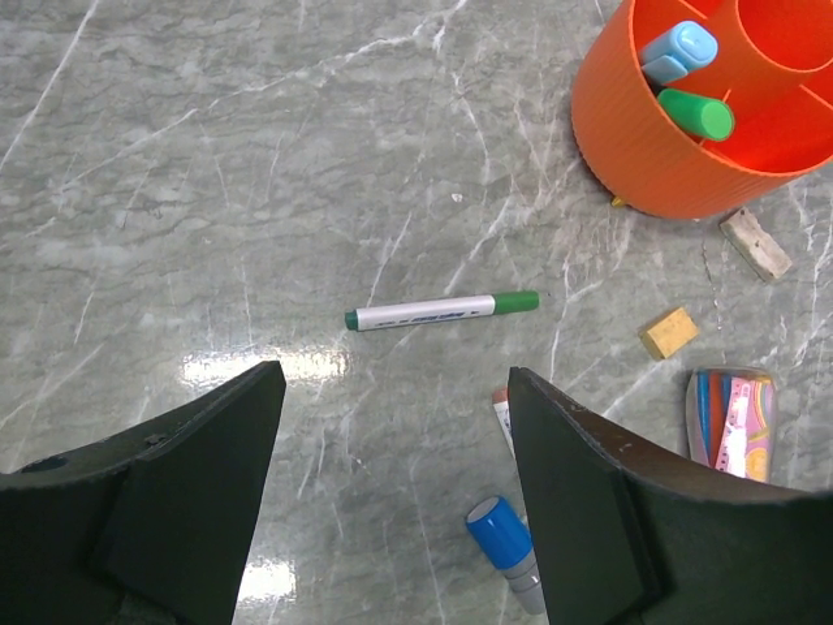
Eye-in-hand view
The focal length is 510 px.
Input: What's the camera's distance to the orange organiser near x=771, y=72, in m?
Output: roughly 0.257 m
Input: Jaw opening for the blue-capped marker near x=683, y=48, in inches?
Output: roughly 0.8 in
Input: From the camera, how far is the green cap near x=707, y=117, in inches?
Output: roughly 9.7 in
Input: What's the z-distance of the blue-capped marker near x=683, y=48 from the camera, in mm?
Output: roughly 229 mm
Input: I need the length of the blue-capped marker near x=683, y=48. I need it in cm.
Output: roughly 3.5 cm
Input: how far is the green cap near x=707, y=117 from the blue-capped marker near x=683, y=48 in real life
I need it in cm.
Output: roughly 3.6 cm
